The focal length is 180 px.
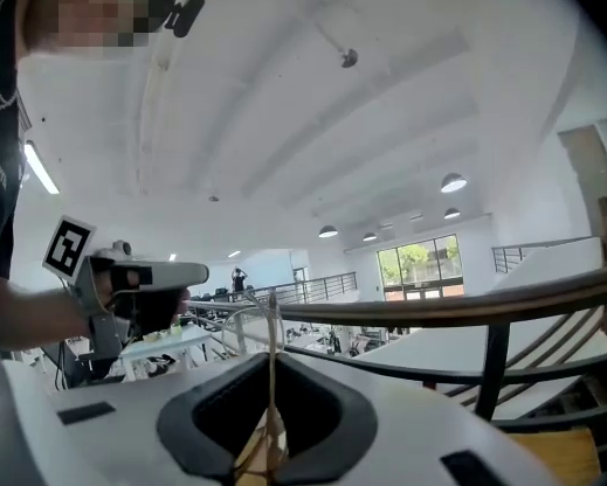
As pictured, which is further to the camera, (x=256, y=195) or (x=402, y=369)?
(x=256, y=195)

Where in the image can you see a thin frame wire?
(271, 316)

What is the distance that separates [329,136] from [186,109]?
8.399 feet

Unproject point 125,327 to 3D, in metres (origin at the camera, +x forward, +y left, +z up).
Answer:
(0.132, 0.211, -0.098)

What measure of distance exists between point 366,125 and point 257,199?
3389 millimetres

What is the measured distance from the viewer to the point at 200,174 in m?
3.321

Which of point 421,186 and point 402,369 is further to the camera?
point 421,186

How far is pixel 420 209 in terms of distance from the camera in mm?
5744

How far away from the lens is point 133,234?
3234mm

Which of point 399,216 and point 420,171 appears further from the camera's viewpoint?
point 399,216

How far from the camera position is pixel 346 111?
271.6 centimetres

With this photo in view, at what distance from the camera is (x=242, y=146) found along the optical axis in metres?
3.081

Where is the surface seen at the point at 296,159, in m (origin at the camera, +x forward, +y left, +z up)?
(3.840, 0.123, 1.881)

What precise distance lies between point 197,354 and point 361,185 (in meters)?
5.780

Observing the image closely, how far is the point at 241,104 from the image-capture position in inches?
84.87

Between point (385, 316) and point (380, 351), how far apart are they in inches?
69.66

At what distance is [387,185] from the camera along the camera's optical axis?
502.6cm

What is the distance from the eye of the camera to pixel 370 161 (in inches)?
161.22
